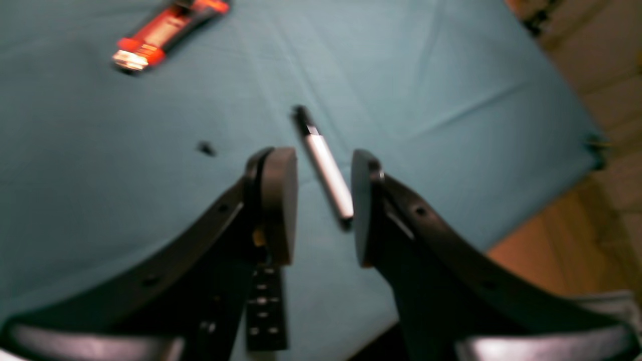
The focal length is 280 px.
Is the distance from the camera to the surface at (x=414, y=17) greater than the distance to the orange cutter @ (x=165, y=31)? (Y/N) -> Y
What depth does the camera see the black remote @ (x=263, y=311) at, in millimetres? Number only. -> 235
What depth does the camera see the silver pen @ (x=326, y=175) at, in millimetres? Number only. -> 319
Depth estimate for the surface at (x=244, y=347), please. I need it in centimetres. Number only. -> 23.0
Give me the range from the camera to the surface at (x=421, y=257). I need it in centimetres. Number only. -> 6.9
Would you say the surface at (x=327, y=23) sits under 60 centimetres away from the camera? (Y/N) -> Y
